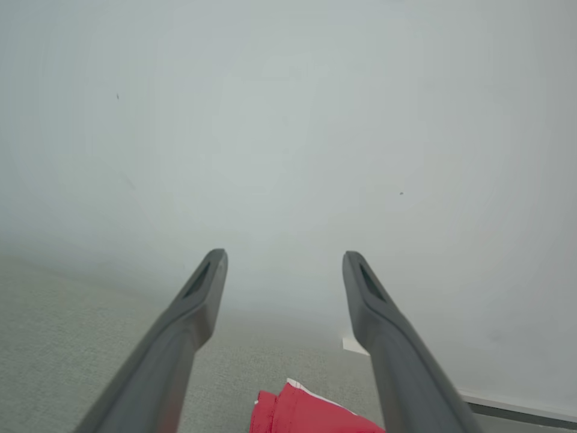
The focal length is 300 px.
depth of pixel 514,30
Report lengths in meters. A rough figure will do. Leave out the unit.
0.45
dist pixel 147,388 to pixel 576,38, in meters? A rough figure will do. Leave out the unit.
0.71
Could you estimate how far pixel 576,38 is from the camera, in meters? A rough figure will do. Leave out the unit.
0.45
